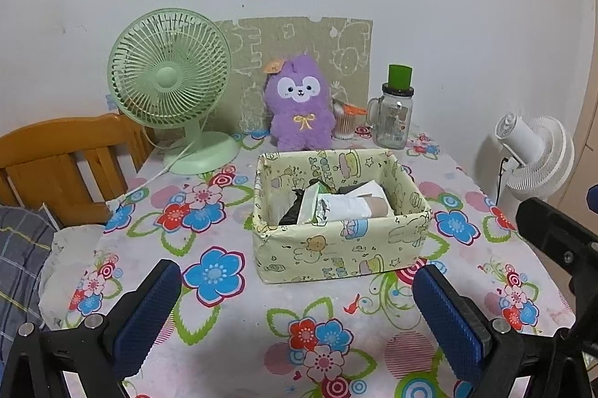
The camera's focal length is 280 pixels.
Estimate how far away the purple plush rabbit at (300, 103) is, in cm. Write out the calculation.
Physical size ≈ 13.0 cm
Edge pixels: (270, 109), (329, 99)
Size in the image = √((329 - 270)² + (109 - 99)²) = 60 px
Depth = focal length · physical size / size in the image = 280 · 13.0 / 60 = 60.7 cm
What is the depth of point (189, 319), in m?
0.28
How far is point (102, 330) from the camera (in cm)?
6.0
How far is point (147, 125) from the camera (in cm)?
44.4
